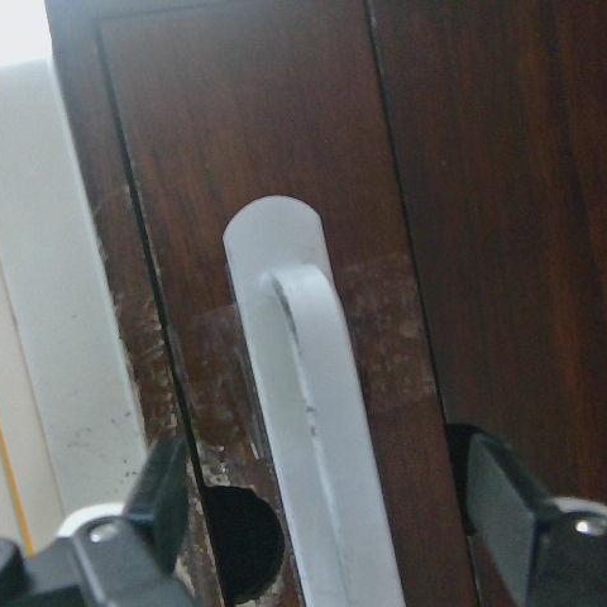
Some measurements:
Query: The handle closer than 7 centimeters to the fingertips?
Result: Yes.
